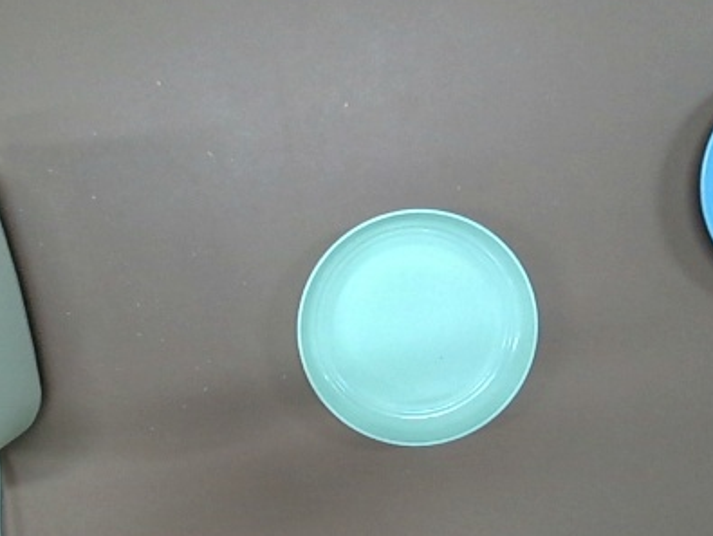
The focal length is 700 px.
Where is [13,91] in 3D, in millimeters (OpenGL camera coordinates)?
(-285, 147, -573)

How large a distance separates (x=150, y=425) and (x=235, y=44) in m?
0.333

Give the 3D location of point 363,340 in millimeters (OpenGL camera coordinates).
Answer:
(6, -62, -599)

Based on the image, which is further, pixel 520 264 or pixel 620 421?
pixel 620 421

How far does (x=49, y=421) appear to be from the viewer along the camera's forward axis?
598 millimetres

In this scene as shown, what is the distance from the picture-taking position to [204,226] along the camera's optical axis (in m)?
0.590

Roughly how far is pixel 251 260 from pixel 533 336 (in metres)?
0.245

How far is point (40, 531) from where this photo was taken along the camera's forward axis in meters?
0.606

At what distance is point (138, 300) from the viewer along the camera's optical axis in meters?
0.593

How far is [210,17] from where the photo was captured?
1.889 feet

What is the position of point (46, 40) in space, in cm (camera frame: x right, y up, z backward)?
(-25.6, 18.7, -57.1)

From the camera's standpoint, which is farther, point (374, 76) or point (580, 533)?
point (580, 533)

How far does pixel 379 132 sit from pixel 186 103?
0.162m

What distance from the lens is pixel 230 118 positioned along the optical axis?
583 mm

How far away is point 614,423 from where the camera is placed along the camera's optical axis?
619 millimetres

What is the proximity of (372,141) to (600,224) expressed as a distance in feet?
0.672

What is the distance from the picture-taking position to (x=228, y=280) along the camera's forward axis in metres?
0.595

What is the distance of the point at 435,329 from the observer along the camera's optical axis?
60.2cm

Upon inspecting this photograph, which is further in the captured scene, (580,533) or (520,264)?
(580,533)

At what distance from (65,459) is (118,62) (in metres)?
0.346

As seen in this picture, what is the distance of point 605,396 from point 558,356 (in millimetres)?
56
